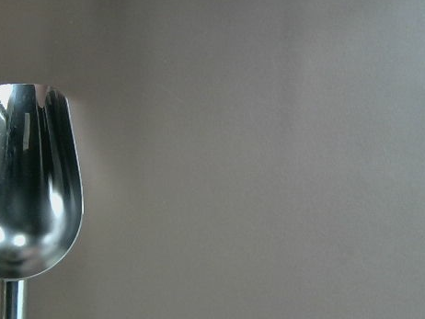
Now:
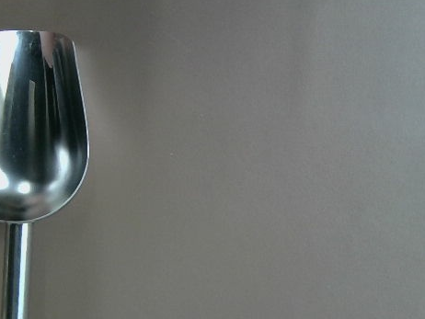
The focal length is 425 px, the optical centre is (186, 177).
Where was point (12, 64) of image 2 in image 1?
[6, 117]
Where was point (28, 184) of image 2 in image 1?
[23, 236]
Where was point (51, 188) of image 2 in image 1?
[46, 241]
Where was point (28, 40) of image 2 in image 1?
[22, 93]
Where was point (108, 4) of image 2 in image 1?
[100, 56]
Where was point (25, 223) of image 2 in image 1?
[21, 281]
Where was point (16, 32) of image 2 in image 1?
[9, 86]
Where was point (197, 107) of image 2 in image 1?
[189, 155]
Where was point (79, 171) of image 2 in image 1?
[74, 223]
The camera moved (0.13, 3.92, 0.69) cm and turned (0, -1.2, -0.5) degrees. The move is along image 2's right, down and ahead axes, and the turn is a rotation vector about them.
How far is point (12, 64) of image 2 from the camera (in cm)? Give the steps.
Match in image 1: (6, 117)
Lens distortion: small
Without the rotation = (6, 117) rotated by (0, 1.2, 0.5) degrees = (17, 116)
Parallax in y = 116 - 64 = 52 px
Pixels from centre = 116 - 177 = -61 px
Depth = (focal length · move down - pixels from centre · move ahead) / parallax = (425 · 3.92 - (-61) · 0.69) / 52 = (1666 - (-42.09)) / 52 = 1708.09 / 52 = 32.8 cm
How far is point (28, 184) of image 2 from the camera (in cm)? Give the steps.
Match in image 1: (23, 236)
Lens distortion: small
Without the rotation = (23, 236) rotated by (0, 1.2, 0.5) degrees = (33, 234)
Parallax in y = 234 - 184 = 50 px
Pixels from centre = 234 - 177 = 57 px
Depth = (focal length · move down - pixels from centre · move ahead) / parallax = (425 · 3.92 - 57 · 0.69) / 50 = (1666 - 39.33) / 50 = 1626.67 / 50 = 32.5 cm
